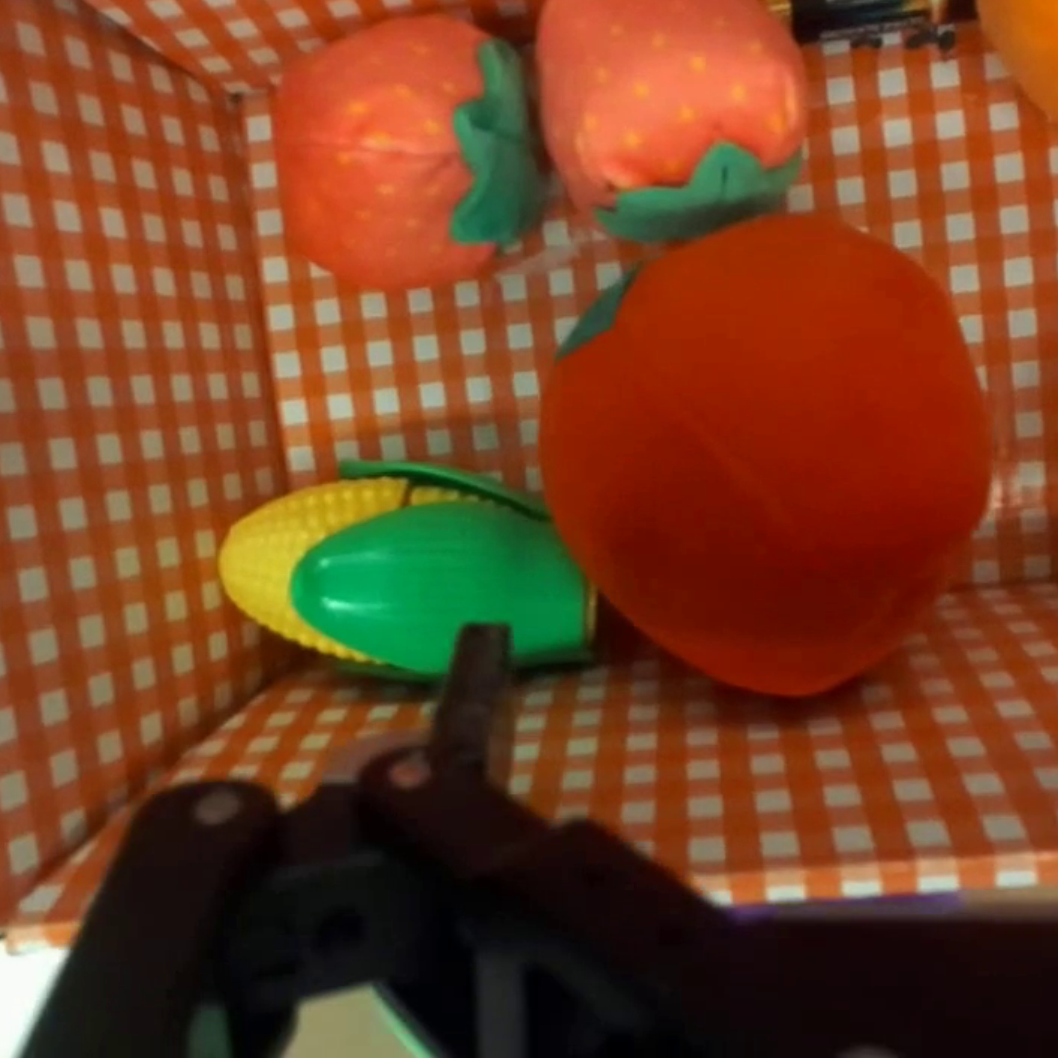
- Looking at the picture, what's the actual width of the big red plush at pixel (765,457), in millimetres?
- about 68 millimetres
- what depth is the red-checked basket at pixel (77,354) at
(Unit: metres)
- about 0.195 metres
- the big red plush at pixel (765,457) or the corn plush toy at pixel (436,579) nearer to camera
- the big red plush
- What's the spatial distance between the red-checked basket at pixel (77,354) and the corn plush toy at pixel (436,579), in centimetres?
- about 7.5 centimetres
